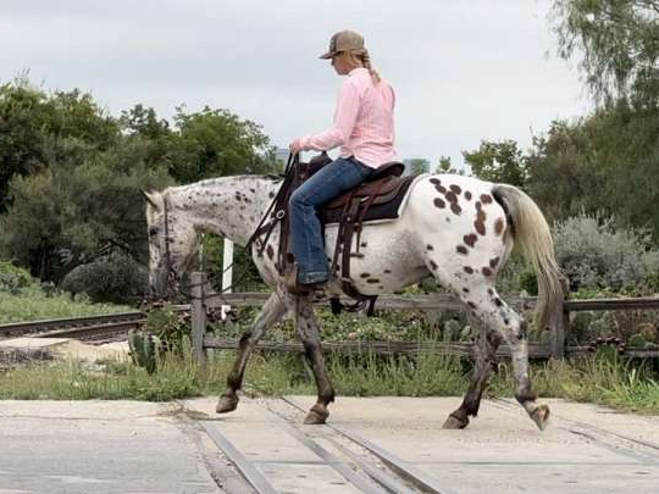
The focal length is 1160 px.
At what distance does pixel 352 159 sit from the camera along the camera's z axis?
9429 millimetres

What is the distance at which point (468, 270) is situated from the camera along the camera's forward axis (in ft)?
29.7

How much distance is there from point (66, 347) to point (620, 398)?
39.1ft

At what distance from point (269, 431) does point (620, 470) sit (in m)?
2.84

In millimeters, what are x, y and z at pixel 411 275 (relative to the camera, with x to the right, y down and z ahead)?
(674, 230, 9472)

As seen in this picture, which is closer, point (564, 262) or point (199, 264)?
point (199, 264)

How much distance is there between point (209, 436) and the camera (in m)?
8.52

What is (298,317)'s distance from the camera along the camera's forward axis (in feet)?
32.0

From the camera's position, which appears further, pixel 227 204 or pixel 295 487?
pixel 227 204

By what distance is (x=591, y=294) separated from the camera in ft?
50.7

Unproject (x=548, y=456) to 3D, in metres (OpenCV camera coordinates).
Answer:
(1.48, 1.42, 7.81)

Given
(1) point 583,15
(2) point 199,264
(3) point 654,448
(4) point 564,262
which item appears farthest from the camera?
(1) point 583,15

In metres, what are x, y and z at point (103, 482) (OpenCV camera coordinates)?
(-1.29, 1.34, 6.60)

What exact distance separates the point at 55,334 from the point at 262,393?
13.4 metres

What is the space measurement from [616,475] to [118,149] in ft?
153

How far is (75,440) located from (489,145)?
206 feet

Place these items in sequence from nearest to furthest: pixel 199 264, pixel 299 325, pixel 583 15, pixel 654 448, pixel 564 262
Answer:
pixel 654 448
pixel 299 325
pixel 199 264
pixel 564 262
pixel 583 15

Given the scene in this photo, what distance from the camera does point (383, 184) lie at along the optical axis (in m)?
9.36

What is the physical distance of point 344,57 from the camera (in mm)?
9562

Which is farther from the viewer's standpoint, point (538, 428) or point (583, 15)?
point (583, 15)

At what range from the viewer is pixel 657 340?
12.3m

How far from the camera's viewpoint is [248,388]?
11.7 metres

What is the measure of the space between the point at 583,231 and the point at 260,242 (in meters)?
11.3
